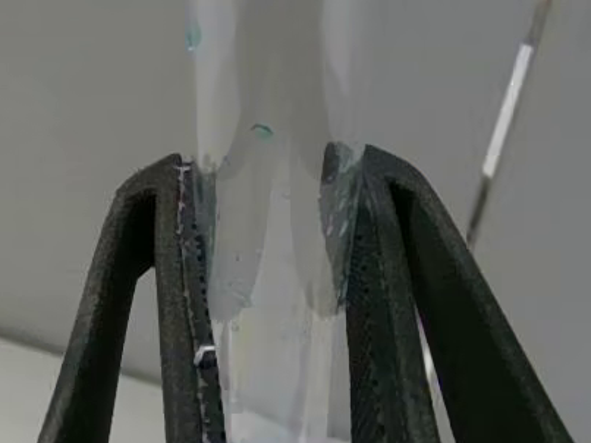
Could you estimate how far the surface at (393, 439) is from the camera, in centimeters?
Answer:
It's roughly 9.8 centimeters from the lens.
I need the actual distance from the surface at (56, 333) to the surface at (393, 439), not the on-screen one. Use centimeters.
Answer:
About 53.8 centimeters.
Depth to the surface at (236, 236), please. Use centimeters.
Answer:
Estimated at 12.4 centimeters.
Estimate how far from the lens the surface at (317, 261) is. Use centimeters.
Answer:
It's about 12.7 centimeters away.
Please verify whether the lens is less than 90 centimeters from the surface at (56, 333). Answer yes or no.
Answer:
Yes
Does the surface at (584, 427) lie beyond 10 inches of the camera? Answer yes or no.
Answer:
Yes
